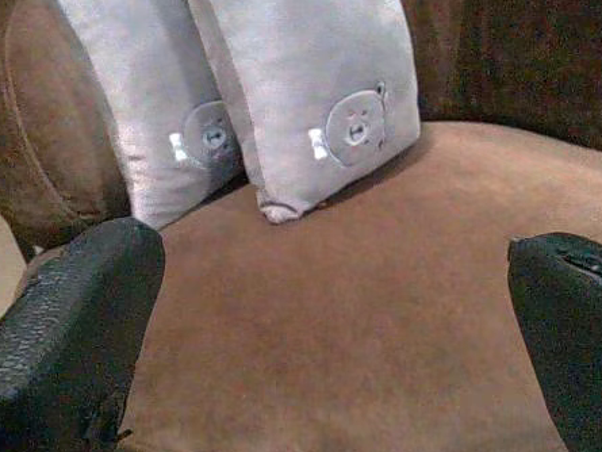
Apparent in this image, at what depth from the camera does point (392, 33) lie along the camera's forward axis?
0.548 m

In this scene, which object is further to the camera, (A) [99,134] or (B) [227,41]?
(A) [99,134]

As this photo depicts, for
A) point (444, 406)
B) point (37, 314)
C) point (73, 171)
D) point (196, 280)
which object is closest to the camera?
point (37, 314)

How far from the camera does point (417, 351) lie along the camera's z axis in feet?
1.323

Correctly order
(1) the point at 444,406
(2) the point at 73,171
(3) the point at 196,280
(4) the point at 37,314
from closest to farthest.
(4) the point at 37,314, (1) the point at 444,406, (3) the point at 196,280, (2) the point at 73,171

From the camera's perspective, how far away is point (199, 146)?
58.0 centimetres

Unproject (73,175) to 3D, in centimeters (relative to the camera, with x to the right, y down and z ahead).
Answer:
(-25.2, -5.6, 60.6)

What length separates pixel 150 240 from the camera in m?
0.094

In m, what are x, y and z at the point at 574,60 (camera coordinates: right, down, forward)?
(0.310, -0.188, 0.627)

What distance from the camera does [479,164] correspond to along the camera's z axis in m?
0.599

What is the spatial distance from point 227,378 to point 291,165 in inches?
7.97

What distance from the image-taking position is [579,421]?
0.264ft

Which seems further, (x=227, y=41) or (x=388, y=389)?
(x=227, y=41)

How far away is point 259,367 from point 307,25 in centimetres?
29.6

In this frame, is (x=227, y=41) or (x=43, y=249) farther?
(x=43, y=249)

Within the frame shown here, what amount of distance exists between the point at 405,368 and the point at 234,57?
11.98 inches

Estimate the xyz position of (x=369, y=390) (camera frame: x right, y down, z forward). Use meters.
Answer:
(0.048, 0.115, 0.392)

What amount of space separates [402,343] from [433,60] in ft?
1.550

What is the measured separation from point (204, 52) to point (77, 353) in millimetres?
534

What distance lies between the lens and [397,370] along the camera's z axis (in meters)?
0.397

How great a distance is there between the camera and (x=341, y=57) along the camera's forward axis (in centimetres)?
50.8

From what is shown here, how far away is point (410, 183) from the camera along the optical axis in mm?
570

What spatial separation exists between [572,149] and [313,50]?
0.337m
